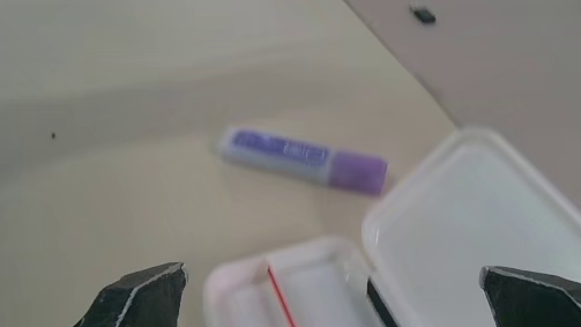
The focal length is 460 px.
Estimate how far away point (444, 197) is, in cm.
23.0
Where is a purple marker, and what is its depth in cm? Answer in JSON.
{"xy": [356, 171], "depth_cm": 29.7}
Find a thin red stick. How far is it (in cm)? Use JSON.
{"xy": [276, 287], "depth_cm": 24.6}
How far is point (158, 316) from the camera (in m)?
0.084
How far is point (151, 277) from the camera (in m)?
0.084
